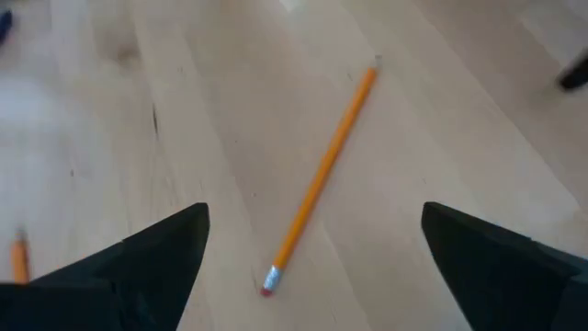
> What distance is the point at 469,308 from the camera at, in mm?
Approximately 85 mm.
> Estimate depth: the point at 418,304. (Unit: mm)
Somewhere near 175 mm.
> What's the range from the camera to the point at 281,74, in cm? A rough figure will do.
Estimated at 25 cm.
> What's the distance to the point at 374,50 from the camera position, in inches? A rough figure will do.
I'd estimate 9 in.
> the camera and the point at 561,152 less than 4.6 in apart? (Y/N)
N
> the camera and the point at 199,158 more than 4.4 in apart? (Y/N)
Y
